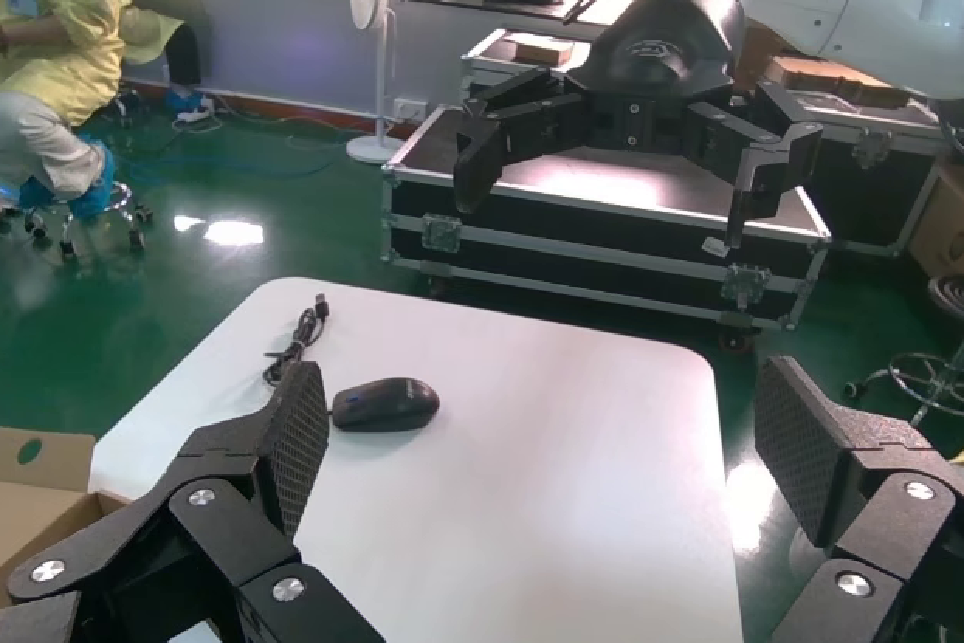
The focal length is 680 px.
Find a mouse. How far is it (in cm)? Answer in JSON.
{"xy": [386, 406], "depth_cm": 63.8}
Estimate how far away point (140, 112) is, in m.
3.015
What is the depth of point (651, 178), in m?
1.878
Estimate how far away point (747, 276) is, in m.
1.756
